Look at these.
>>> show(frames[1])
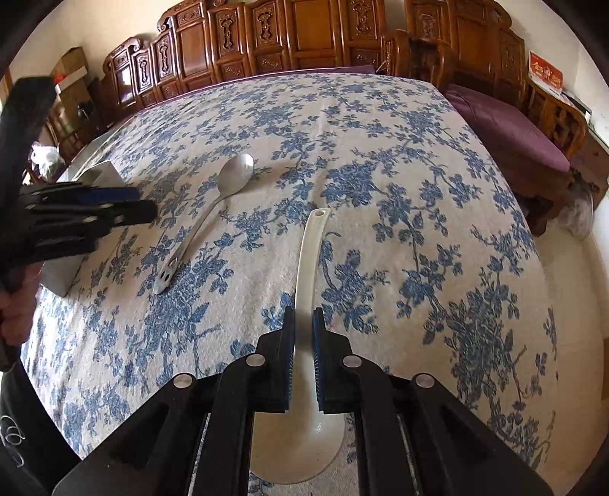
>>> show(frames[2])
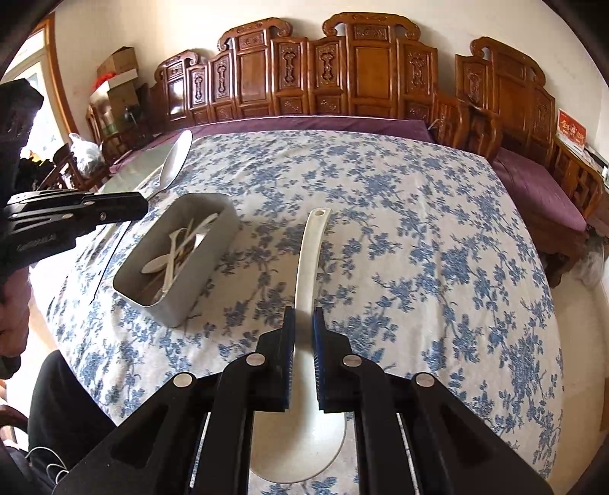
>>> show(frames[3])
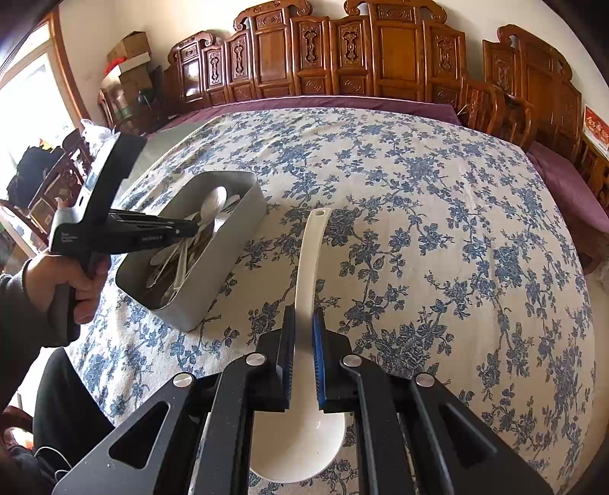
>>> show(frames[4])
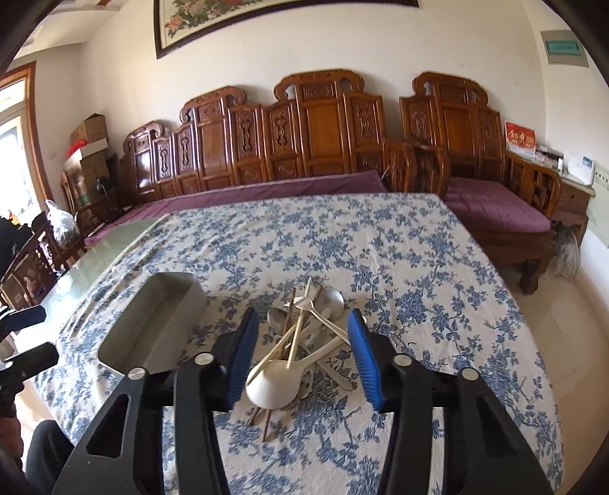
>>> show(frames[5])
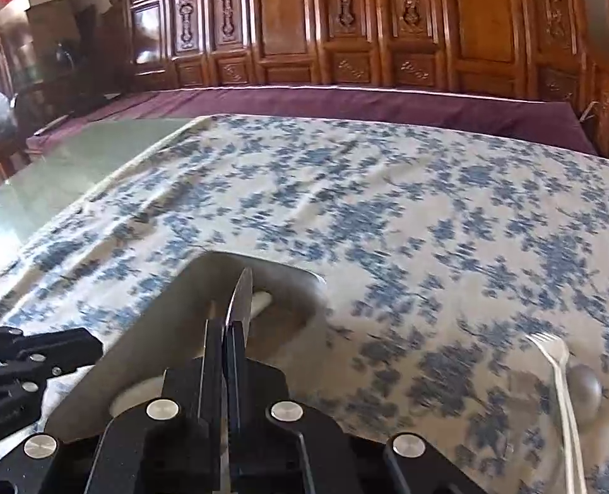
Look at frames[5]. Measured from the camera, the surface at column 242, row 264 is 0.318 metres away.
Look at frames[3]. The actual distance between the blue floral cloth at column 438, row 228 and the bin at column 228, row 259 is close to 0.255 metres.
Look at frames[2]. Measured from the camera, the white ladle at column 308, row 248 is 0.134 metres away.
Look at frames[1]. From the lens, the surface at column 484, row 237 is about 0.162 metres away.
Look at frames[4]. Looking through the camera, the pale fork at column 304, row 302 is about 0.320 metres away.
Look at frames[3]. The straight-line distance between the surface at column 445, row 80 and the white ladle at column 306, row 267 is 1.269 metres.
